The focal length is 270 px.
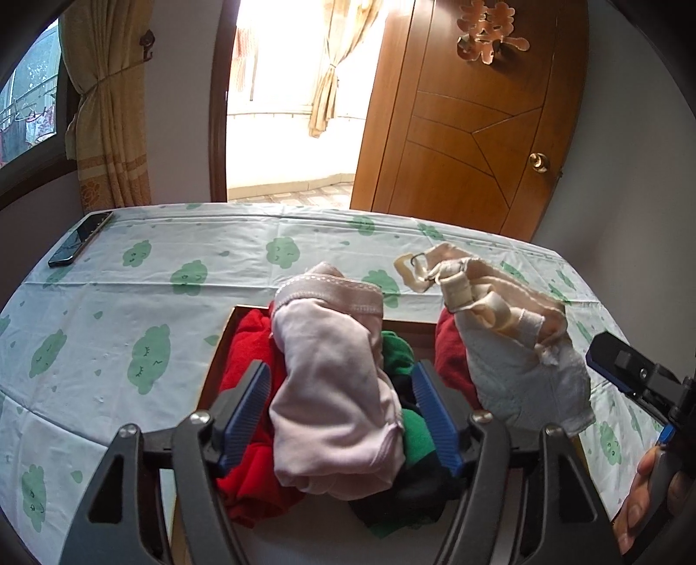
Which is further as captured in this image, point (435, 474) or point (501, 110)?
point (501, 110)

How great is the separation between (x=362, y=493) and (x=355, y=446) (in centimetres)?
2.7

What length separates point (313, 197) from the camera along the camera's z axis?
2.583 metres

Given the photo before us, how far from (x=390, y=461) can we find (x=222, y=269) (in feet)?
0.849

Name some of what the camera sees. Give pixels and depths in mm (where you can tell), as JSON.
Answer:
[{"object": "dark flat phone", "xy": [80, 239]}, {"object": "shallow wooden drawer", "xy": [224, 337], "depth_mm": 188}, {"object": "desk", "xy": [173, 243], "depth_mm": 306}, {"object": "cream bra", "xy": [513, 343], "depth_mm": 118}]

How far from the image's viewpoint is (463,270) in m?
0.141

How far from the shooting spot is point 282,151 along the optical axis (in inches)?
88.68

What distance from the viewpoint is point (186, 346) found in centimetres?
19.9

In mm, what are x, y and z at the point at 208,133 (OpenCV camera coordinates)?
(-461, -574, 719)

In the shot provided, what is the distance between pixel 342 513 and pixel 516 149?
97.7cm

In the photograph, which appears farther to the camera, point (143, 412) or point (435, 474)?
point (143, 412)

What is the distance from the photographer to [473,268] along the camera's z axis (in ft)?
0.465

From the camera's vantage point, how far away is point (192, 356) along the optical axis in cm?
19.3

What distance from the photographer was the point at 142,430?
136 millimetres

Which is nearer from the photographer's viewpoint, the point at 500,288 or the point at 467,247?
the point at 500,288

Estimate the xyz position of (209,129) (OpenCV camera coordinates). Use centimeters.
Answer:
(-45.5, -58.6, 71.2)

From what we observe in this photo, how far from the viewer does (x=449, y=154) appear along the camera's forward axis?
2.784 feet

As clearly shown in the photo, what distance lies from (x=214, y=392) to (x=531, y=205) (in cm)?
93.8
